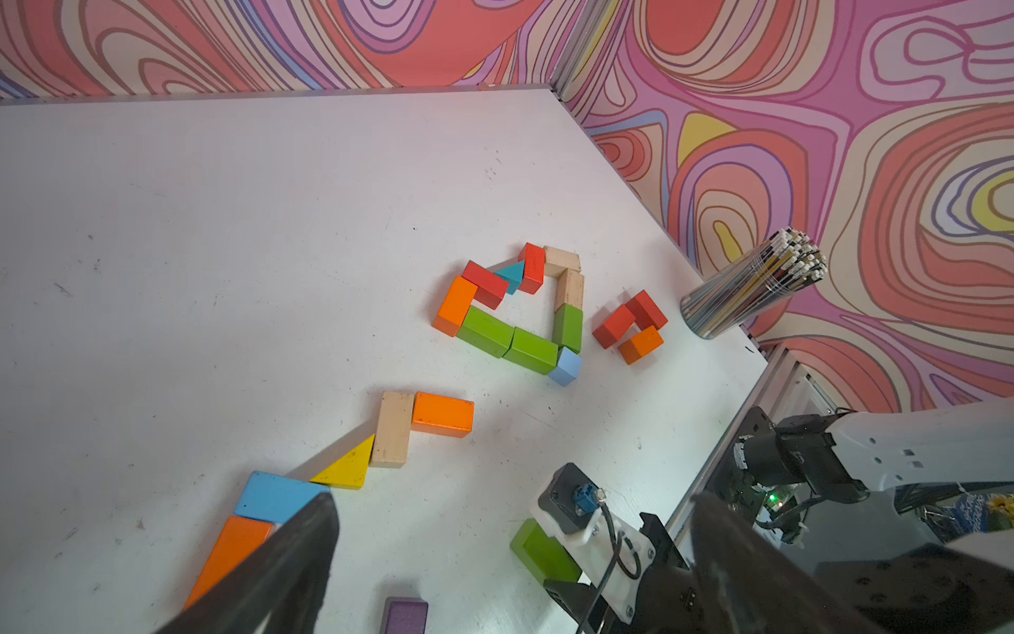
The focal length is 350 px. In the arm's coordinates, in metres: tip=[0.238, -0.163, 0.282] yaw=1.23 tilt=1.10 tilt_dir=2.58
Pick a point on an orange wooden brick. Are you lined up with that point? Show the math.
Orange wooden brick: pixel (452, 313)
Going straight down, the gripper lands at: (380, 545)
Offset right in the image ≈ 0.034 m
Offset up in the image ≈ 0.209 m
Image right, in the arm's axes = (cos(yaw), sin(yaw)) = (cos(1.23), sin(1.23)) = (0.334, 0.942)
Image up, in the arm's axes = (-sin(yaw), cos(yaw)) = (-0.942, 0.334)
Move = offset right × image right + offset up × image up = 0.034 × (0.334, 0.942) + 0.209 × (-0.942, 0.334) = (-0.186, 0.102) m
Target = tip + move = (0.238, -0.163) + (-0.186, 0.102) = (0.052, -0.061) m
Distance to move = √((-0.186)² + 0.102²) = 0.212 m
Lined up (within 0.02 m)? 0.212 ≥ 0.02, so no
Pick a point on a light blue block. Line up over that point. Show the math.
Light blue block: pixel (276, 496)
Going straight down, the gripper lands at: (380, 545)
Offset right in the image ≈ -0.085 m
Offset up in the image ≈ 0.027 m
Image right, in the arm's axes = (cos(yaw), sin(yaw)) = (cos(1.23), sin(1.23)) = (0.334, 0.942)
Image up, in the arm's axes = (-sin(yaw), cos(yaw)) = (-0.942, 0.334)
Move = offset right × image right + offset up × image up = -0.085 × (0.334, 0.942) + 0.027 × (-0.942, 0.334) = (-0.054, -0.071) m
Target = tip + move = (0.238, -0.163) + (-0.054, -0.071) = (0.184, -0.234) m
Distance to move = √((-0.054)² + (-0.071)²) = 0.089 m
Lined up before moving (within 0.02 m)? 0.089 ≥ 0.02, so no
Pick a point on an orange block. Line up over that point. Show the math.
Orange block: pixel (441, 415)
Going straight down, the gripper lands at: (380, 545)
Offset right in the image ≈ 0.034 m
Offset up in the image ≈ 0.100 m
Image right, in the arm's axes = (cos(yaw), sin(yaw)) = (cos(1.23), sin(1.23)) = (0.334, 0.942)
Image up, in the arm's axes = (-sin(yaw), cos(yaw)) = (-0.942, 0.334)
Move = offset right × image right + offset up × image up = 0.034 × (0.334, 0.942) + 0.100 × (-0.942, 0.334) = (-0.083, 0.065) m
Target = tip + move = (0.238, -0.163) + (-0.083, 0.065) = (0.155, -0.098) m
Distance to move = √((-0.083)² + 0.065²) = 0.105 m
Lined up before moving (within 0.02 m)? 0.105 ≥ 0.02, so no
